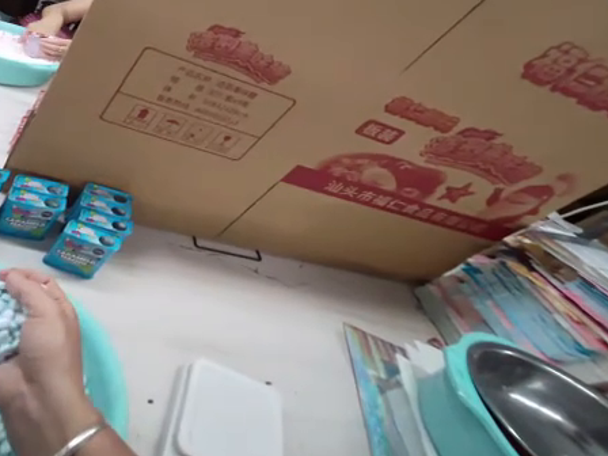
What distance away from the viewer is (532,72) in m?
0.66

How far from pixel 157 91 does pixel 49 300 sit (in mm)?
366

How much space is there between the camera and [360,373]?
855 mm

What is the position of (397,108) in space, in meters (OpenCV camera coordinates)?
(0.136, -0.228, 0.653)

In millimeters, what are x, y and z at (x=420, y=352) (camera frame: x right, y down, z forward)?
(169, 253, 912)

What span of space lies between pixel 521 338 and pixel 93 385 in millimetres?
778

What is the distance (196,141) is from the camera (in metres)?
0.61

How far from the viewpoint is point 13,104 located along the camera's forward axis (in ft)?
2.50

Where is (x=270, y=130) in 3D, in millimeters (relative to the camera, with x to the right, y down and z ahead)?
(-41, -186, 630)

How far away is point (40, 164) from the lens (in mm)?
573

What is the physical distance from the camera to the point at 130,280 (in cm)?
65.0

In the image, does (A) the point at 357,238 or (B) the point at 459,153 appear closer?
(B) the point at 459,153

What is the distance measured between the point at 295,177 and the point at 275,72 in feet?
0.85

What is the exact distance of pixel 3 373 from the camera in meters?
0.29

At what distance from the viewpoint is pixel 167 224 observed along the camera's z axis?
0.77 m

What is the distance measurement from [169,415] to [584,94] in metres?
0.79

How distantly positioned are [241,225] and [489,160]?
43.4cm

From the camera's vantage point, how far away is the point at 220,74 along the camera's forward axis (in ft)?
1.68

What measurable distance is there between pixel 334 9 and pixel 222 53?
145mm
